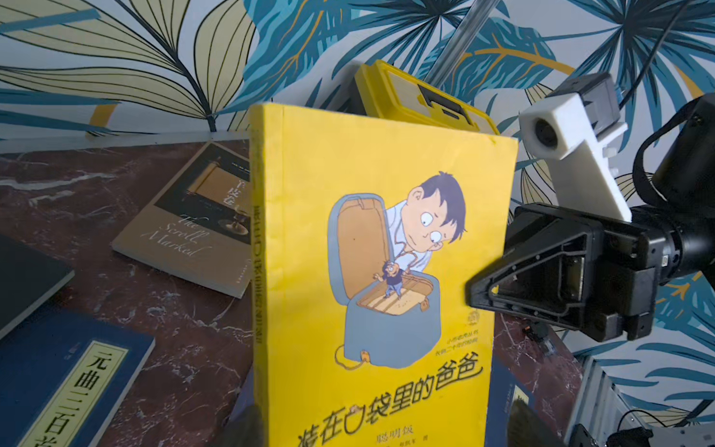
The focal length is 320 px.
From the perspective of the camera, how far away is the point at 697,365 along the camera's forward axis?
58.8 cm

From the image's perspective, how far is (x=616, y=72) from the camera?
22.98 inches

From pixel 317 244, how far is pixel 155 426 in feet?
0.933

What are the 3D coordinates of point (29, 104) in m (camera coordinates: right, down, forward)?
(-0.371, -0.127, 0.406)

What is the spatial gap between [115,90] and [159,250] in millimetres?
212

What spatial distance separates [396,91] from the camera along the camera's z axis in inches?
22.12

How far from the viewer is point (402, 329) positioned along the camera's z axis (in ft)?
0.587

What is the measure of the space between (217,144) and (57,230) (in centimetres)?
22.1

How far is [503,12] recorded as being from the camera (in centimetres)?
70.6

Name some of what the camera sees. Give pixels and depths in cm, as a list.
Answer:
- cover (389, 294): 17.3 cm

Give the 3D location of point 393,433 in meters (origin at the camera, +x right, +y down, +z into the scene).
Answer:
(0.022, 0.114, 0.184)

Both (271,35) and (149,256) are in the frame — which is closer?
(149,256)

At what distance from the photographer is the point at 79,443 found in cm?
27.4

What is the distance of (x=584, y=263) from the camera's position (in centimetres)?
18.3

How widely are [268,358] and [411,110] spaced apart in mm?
483

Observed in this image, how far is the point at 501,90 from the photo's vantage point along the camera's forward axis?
0.745 meters

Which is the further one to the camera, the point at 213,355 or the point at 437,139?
the point at 213,355

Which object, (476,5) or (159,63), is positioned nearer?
(159,63)
